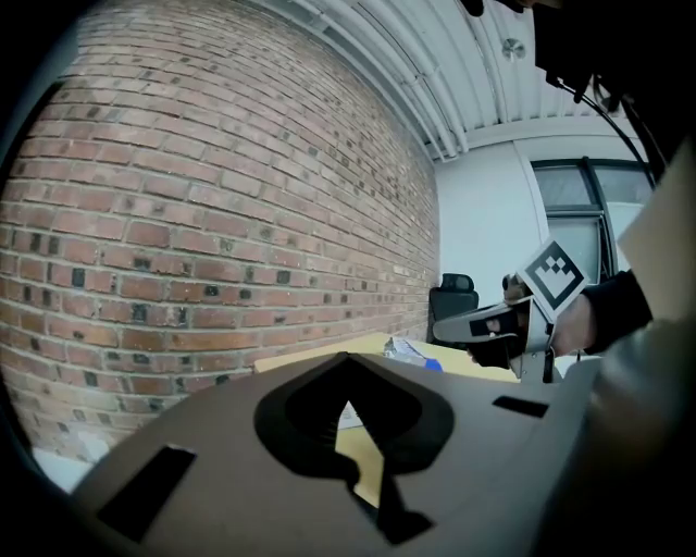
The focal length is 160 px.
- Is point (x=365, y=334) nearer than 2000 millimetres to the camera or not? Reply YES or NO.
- YES
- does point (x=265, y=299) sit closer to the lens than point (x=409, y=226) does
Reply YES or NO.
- YES
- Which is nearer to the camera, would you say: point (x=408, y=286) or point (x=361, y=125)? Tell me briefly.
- Point (x=361, y=125) is closest.
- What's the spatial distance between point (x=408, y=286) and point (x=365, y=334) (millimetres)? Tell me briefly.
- I'd say 504 millimetres.
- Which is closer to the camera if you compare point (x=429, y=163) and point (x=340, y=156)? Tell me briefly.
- Pretty sure it's point (x=340, y=156).
